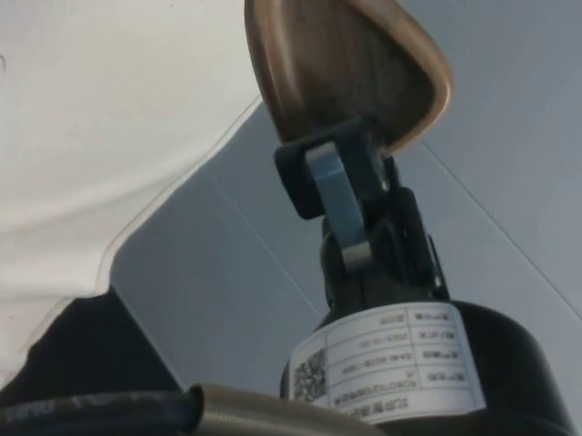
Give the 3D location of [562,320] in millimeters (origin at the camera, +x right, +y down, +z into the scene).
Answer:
(517, 178, 1071)

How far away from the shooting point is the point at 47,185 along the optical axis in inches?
17.41

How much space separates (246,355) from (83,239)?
0.832 m

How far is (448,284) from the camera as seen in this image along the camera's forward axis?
1142mm

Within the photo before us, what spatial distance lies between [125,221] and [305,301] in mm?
721

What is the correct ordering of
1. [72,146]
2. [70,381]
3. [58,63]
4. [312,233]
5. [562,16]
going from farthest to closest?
[70,381] → [312,233] → [562,16] → [72,146] → [58,63]

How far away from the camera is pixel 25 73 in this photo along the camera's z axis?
13.08 inches

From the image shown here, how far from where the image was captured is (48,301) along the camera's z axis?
63.0cm

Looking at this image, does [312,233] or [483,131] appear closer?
[483,131]

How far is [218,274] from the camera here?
52.73 inches

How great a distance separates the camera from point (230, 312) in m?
1.338

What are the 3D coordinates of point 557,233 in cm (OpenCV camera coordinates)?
(50.3, 1.2, 105.9)

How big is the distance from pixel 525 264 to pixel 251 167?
61.7 centimetres

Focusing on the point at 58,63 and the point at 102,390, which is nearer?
the point at 58,63

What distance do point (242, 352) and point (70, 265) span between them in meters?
0.806

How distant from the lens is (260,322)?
4.287 ft

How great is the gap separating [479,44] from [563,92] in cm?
17.7

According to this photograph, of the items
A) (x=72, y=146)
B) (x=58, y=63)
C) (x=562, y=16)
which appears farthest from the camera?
(x=562, y=16)

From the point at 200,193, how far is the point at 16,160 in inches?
37.10

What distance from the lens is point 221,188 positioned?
131.0cm

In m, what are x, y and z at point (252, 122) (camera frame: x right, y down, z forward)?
(-0.092, -0.241, 1.261)

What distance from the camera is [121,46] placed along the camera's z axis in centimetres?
36.6

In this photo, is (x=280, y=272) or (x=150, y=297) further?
(x=150, y=297)
